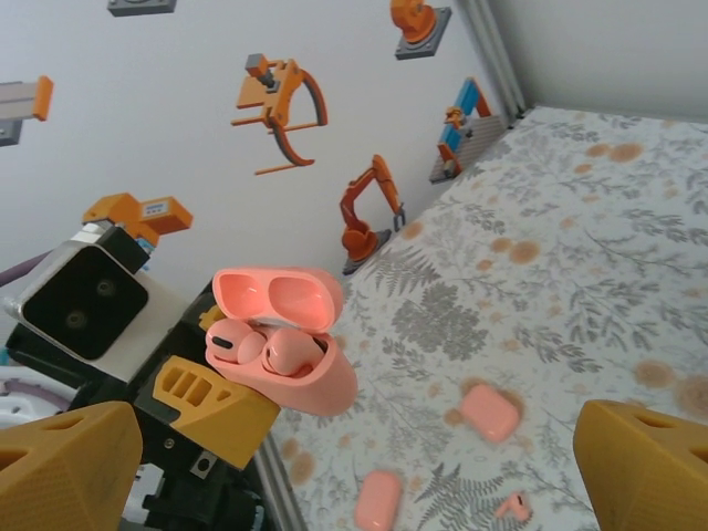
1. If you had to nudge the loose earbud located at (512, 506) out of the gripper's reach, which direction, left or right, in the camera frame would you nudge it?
Right.
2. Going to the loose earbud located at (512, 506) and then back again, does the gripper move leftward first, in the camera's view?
No.
